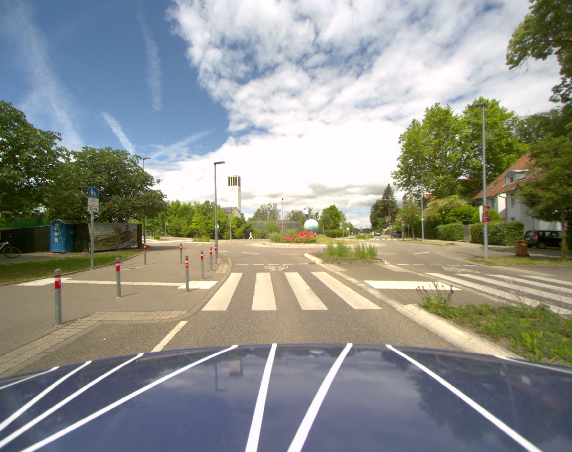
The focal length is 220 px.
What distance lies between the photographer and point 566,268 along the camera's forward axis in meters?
9.91

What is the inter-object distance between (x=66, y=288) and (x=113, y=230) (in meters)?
11.0

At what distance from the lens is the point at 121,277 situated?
7.56 m

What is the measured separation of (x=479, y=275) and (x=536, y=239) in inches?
635

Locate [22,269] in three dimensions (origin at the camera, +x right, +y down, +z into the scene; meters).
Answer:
(-11.36, 1.86, 8.92)

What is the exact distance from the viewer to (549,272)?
8984 mm

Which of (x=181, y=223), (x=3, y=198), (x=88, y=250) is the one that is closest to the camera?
(x=3, y=198)

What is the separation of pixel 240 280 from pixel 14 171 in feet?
30.9

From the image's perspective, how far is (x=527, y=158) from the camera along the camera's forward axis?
1552 centimetres

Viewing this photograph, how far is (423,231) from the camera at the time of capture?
43202mm

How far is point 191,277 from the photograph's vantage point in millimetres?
7760

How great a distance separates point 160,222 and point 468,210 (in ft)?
184

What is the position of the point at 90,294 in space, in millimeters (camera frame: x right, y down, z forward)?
(-5307, 1847, 5660)

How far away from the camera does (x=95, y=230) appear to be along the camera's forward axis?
46.2 feet

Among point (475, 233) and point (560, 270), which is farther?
point (475, 233)

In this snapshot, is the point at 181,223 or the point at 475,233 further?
the point at 181,223

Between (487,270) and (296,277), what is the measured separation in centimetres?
813

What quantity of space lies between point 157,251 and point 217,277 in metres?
11.3

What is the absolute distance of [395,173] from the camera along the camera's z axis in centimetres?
4674

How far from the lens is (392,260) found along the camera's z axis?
1249cm

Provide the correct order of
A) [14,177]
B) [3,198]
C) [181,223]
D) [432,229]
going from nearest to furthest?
[14,177], [3,198], [432,229], [181,223]

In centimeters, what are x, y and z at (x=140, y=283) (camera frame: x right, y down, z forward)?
(-470, 185, 684)
